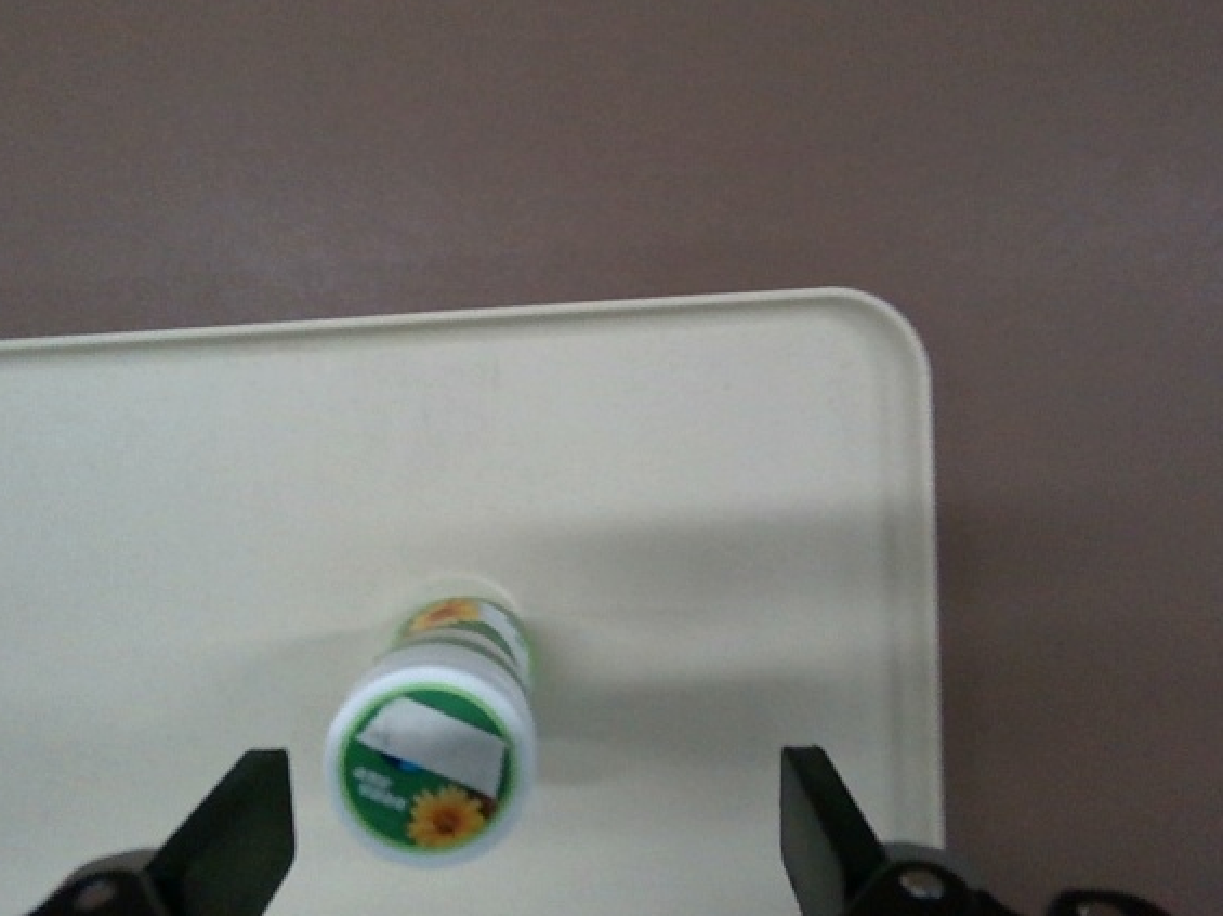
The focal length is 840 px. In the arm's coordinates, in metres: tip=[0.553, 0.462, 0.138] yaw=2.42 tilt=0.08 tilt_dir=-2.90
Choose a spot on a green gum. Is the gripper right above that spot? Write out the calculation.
Green gum: pixel (434, 743)
Where the gripper would land: (550, 589)
Offset right in the image ≈ -0.029 m
Offset up in the image ≈ -0.020 m
Image right, in the arm's axes = (cos(yaw), sin(yaw)) = (cos(2.42), sin(2.42)) = (-0.751, 0.661)
Image up, in the arm's axes = (-sin(yaw), cos(yaw)) = (-0.661, -0.751)
Move = offset right × image right + offset up × image up = -0.029 × (-0.751, 0.661) + (-0.020) × (-0.661, -0.751) = (0.035, -0.004) m
New position = tip + move = (0.553, 0.462) + (0.035, -0.004) = (0.588, 0.458) m
Distance to move = √(0.035² + (-0.004)²) = 0.035 m
Lined up (within 0.02 m)? 0.035 ≥ 0.02, so no
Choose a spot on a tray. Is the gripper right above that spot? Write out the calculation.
Tray: pixel (799, 488)
Where the gripper would land: (550, 589)
Offset right in the image ≈ 0.091 m
Offset up in the image ≈ 0.034 m
Image right, in the arm's axes = (cos(yaw), sin(yaw)) = (cos(2.42), sin(2.42)) = (-0.751, 0.661)
Image up, in the arm's axes = (-sin(yaw), cos(yaw)) = (-0.661, -0.751)
Move = offset right × image right + offset up × image up = 0.091 × (-0.751, 0.661) + 0.034 × (-0.661, -0.751) = (-0.091, 0.035) m
New position = tip + move = (0.553, 0.462) + (-0.091, 0.035) = (0.462, 0.497) m
Distance to move = √((-0.091)² + 0.035²) = 0.097 m
Lined up (within 0.02 m)? 0.097 ≥ 0.02, so no
